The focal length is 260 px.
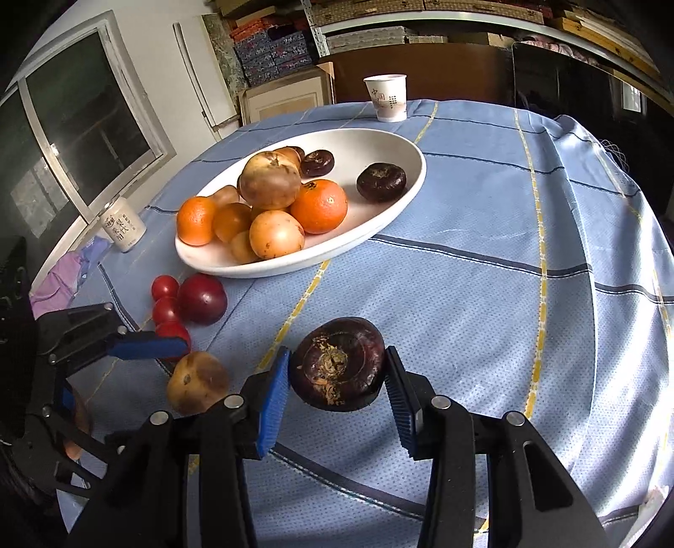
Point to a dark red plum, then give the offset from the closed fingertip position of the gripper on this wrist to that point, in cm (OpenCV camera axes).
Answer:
[202, 298], offset (-10.0, -2.8, 4.0)

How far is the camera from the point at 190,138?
114.1 centimetres

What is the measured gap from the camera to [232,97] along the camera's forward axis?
123.1 centimetres

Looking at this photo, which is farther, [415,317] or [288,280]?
[288,280]

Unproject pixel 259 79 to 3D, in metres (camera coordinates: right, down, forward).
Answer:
(-0.511, -1.331, 1.206)

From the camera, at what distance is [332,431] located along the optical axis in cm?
12.3

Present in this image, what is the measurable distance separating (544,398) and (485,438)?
2.89 inches

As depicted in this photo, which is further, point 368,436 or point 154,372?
point 154,372

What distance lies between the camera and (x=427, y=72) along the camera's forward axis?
0.814 meters

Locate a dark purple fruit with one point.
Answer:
(337, 369)

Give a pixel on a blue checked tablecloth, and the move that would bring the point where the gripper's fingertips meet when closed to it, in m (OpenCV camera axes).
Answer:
(505, 252), offset (0.124, -0.062, 0.035)

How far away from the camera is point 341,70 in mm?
965

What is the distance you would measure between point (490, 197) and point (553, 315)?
5.21 inches

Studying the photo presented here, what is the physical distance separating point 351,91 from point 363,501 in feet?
4.718

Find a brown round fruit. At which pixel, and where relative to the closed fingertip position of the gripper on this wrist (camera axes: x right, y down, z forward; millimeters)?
(197, 381), offset (-83, 18, -1)

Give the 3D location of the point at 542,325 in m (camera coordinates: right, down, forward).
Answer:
(0.127, 0.023, 0.123)

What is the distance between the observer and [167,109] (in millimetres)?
936

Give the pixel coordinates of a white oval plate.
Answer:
(404, 197)

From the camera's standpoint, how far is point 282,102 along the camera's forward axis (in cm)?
115.6

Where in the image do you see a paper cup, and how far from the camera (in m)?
(388, 97), 0.341 m

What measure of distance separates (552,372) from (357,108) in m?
0.574

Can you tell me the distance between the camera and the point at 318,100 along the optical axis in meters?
1.080

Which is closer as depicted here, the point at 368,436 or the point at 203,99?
the point at 368,436
